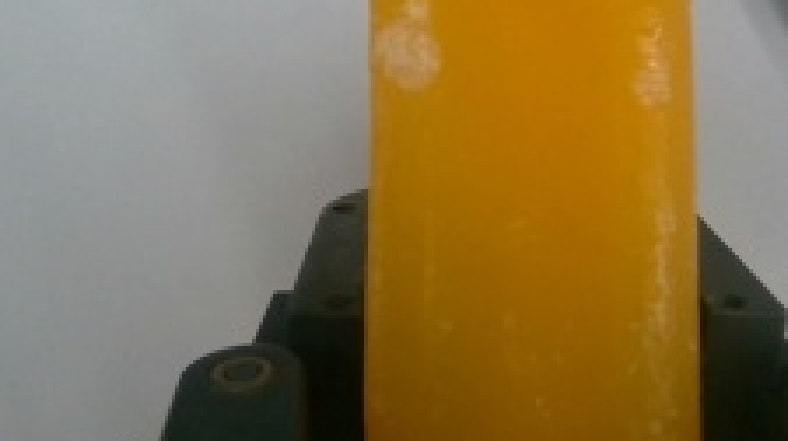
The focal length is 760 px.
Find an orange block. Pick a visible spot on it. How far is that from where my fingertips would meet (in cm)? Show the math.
Where the fingertips would meet: at (496, 250), depth ≈ 11.2 cm
Orange block: at (534, 222), depth ≈ 6.9 cm
Forward = object depth − fingertip depth = 6.9 − 11.2 = -4.3 cm
Right of the fingertips ≈ 0.0 cm
Down from the fingertips ≈ -0.5 cm
Total distance = √(forward² + right² + down²) = √((-4.3)² + 0.0² + (-0.5)²) = 4.3 cm
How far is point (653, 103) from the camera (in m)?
0.070
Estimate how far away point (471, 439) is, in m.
0.069
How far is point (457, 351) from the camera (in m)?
0.069
